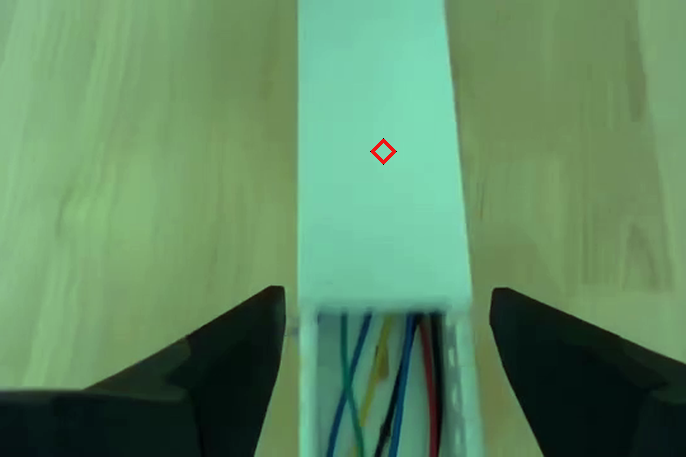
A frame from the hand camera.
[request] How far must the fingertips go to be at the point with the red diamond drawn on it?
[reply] Approx. 1.8 inches
